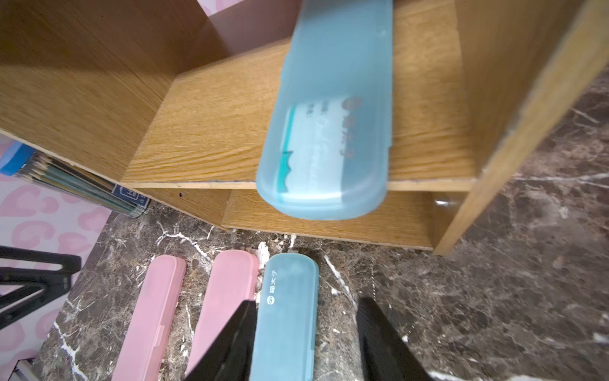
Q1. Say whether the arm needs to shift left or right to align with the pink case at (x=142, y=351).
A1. left

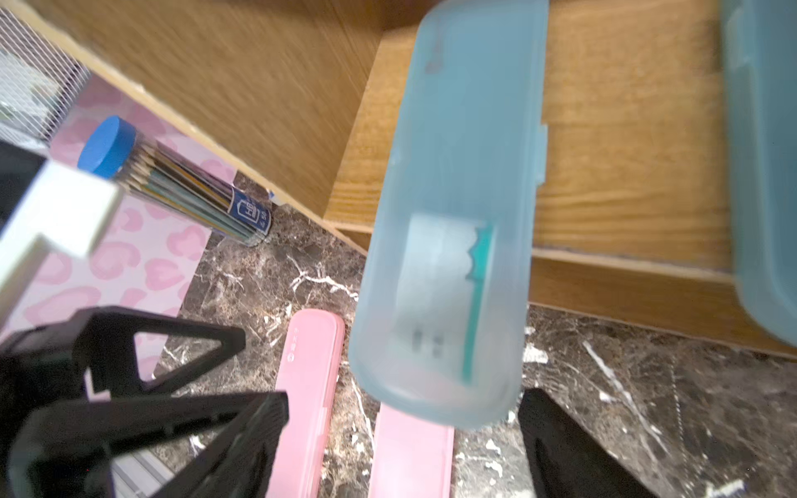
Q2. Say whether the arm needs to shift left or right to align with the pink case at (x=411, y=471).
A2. right

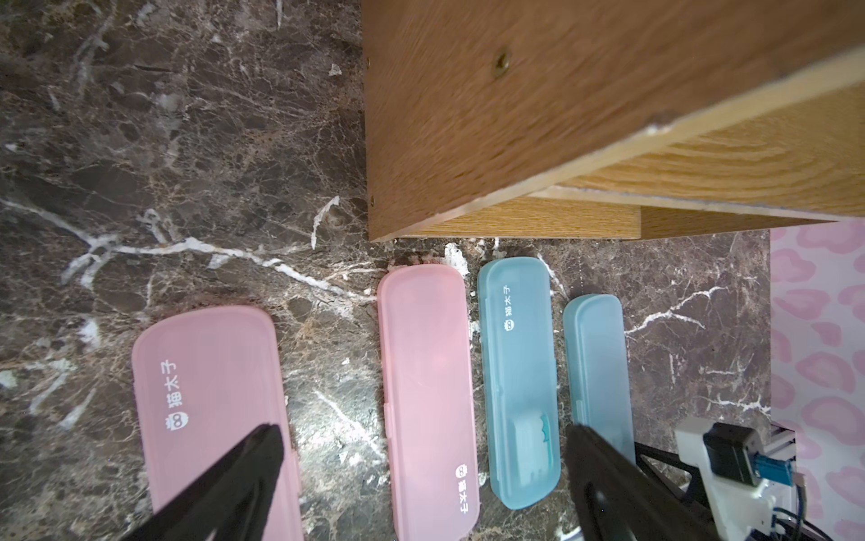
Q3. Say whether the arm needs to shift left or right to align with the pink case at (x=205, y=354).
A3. left

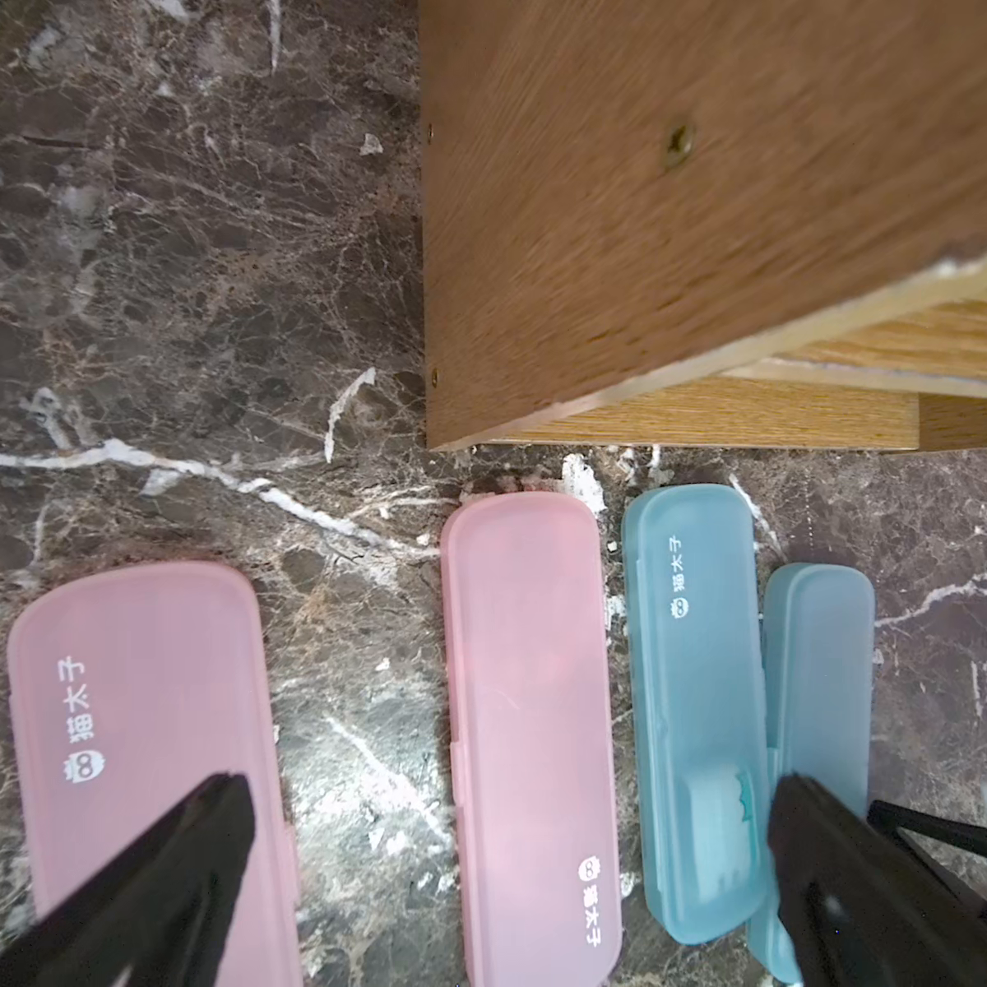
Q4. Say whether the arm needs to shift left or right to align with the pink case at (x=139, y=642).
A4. left

